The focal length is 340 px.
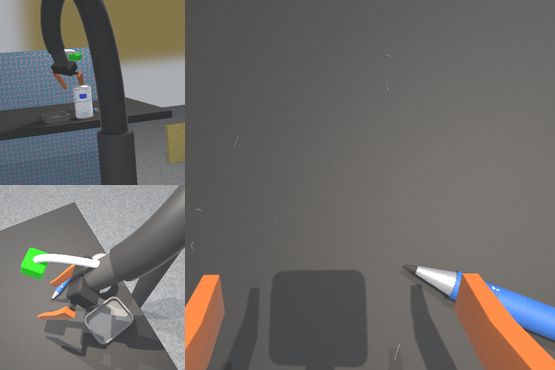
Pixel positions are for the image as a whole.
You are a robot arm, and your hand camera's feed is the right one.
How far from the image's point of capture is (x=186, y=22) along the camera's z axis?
297 mm

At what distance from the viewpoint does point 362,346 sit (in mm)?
212

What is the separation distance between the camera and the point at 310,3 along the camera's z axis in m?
0.290

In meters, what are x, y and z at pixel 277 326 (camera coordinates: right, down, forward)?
(-0.060, 0.092, 0.217)

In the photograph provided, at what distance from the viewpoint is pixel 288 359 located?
0.211m

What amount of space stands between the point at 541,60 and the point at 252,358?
279 millimetres

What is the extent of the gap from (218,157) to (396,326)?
17.6 cm

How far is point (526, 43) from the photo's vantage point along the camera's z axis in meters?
0.263

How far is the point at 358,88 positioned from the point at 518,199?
13.4 centimetres

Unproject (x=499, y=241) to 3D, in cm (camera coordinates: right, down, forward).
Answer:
(7.8, 3.5, 22.5)

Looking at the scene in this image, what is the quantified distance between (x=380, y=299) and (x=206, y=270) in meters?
0.123

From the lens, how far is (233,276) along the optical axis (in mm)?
228

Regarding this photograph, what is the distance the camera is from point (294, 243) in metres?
0.232

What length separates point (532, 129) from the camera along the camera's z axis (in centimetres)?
24.4

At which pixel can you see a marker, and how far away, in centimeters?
(525,311), 19.7 centimeters
